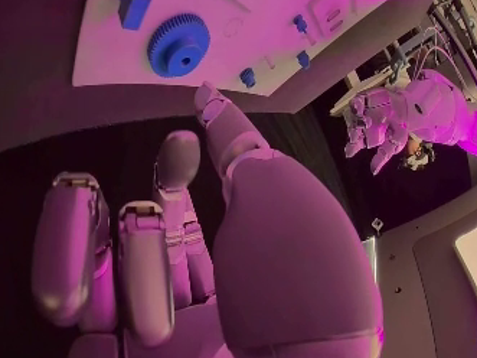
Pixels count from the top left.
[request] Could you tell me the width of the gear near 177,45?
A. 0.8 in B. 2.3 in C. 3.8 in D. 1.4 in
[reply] B
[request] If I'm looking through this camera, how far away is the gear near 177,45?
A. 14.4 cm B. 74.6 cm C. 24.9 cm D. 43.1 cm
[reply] A
